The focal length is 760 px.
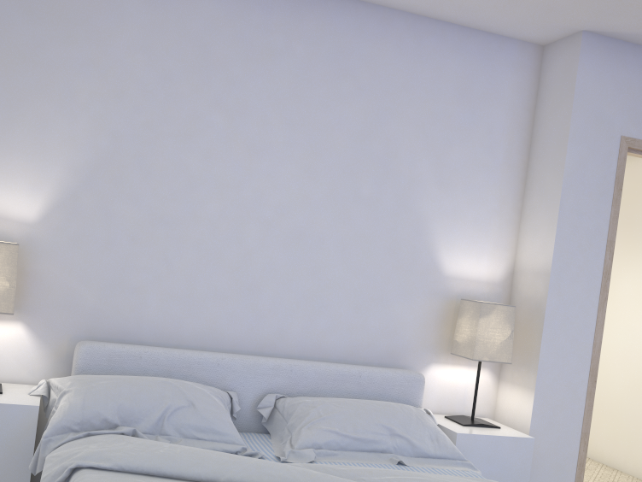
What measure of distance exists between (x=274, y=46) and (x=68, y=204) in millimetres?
1155

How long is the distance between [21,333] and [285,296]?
116cm

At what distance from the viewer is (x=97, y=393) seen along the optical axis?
2742mm

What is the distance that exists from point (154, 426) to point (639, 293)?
174 inches

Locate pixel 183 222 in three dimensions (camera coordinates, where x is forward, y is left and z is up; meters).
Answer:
(3.32, 0.60, 0.08)

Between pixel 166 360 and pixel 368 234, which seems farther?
pixel 368 234

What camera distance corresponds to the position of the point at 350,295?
141 inches

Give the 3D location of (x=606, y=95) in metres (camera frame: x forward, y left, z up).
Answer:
(3.68, -1.35, 0.69)

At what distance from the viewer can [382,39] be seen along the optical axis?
11.9ft

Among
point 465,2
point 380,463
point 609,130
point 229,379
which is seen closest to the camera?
point 380,463

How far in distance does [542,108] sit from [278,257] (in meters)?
1.54

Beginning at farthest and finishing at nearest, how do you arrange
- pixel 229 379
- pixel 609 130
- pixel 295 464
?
pixel 609 130 > pixel 229 379 > pixel 295 464

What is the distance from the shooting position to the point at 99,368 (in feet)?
9.96

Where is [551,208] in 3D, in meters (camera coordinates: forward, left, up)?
(3.66, -1.10, 0.15)

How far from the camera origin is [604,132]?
12.1 ft

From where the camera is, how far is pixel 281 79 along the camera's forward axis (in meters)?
3.46

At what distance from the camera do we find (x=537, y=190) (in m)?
3.78

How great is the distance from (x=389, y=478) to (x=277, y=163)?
154 centimetres

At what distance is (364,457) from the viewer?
3.00m

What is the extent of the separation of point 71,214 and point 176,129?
58 cm

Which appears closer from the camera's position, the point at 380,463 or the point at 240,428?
the point at 380,463

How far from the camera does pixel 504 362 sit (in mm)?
3540

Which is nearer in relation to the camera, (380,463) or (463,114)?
(380,463)
